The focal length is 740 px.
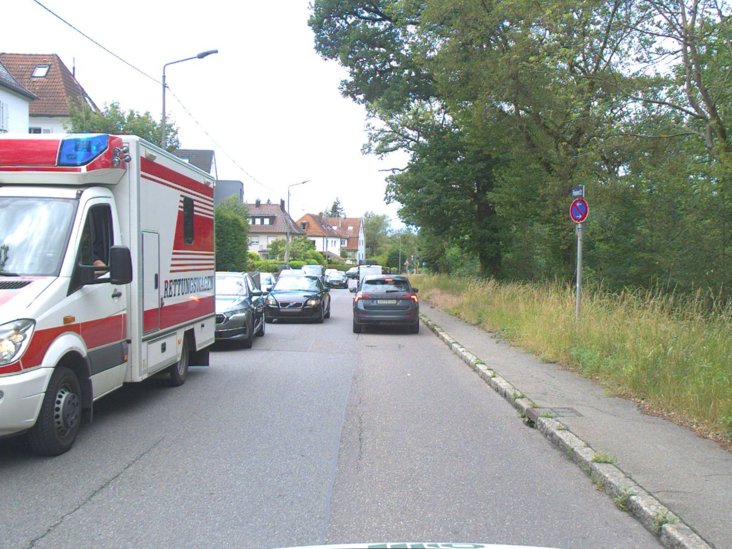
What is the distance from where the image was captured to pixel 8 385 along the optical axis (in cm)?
542

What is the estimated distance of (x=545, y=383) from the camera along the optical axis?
31.9 feet

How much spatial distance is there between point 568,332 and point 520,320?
140 inches

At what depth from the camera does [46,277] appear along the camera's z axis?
246 inches

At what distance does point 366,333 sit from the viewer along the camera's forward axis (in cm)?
1901

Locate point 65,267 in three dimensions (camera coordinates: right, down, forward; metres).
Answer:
(-2.51, -0.06, 6.23)

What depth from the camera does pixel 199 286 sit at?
10.3 m

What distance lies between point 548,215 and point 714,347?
593 inches

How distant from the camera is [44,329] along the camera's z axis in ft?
19.0

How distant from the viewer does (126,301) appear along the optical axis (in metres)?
7.53

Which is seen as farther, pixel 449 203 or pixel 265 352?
pixel 449 203

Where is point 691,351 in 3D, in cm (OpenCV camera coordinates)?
(338, 76, 756)

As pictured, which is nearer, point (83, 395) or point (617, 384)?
point (83, 395)

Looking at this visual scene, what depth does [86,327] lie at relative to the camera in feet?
21.4

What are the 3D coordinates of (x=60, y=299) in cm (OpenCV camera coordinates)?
(-251, 20, 615)

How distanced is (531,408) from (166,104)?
19426 millimetres

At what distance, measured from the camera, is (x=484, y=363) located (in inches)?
470

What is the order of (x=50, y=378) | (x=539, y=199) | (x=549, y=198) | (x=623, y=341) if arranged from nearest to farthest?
(x=50, y=378)
(x=623, y=341)
(x=539, y=199)
(x=549, y=198)

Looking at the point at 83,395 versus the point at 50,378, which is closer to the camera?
the point at 50,378

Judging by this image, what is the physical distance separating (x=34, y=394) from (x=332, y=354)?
876 cm

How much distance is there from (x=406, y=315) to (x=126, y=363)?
1109 cm

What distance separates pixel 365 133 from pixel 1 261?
62468mm

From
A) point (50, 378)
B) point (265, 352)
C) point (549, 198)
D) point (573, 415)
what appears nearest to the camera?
point (50, 378)
